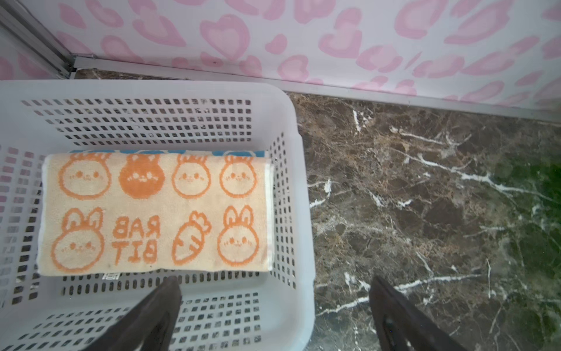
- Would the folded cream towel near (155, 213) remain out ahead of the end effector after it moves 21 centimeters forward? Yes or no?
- no
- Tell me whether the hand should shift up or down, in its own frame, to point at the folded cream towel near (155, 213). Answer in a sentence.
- For pointing at the folded cream towel near (155, 213), the required vertical shift in the tool frame is down.
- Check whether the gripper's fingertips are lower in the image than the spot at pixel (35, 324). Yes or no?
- No.
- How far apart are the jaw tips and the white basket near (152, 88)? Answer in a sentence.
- The distance separating the white basket near (152, 88) from the fingertips is 23.0 centimeters.
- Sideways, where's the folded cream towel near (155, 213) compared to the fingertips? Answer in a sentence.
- Laterally, the folded cream towel near (155, 213) lies away from the gripper tips by 14.1 centimeters to the left.
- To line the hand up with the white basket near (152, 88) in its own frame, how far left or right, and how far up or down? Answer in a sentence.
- To center the white basket near (152, 88) on the tool axis, the gripper moves 13.1 centimeters to the left and 7.1 centimeters up.
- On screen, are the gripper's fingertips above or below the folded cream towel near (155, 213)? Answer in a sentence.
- The gripper's fingertips appear below the folded cream towel near (155, 213) in the photo.
